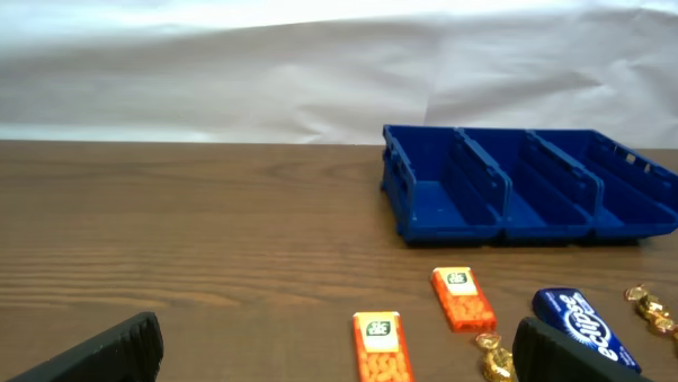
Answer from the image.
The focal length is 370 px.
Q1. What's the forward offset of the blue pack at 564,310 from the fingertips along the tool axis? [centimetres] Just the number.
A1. 16.5

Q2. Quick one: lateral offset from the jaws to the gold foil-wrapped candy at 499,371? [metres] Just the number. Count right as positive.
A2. +0.116

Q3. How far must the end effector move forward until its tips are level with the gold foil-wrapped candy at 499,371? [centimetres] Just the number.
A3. 11.9

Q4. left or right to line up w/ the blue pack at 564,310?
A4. right

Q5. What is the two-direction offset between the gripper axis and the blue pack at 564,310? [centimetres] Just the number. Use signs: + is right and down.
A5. (+18.0, +13.4)

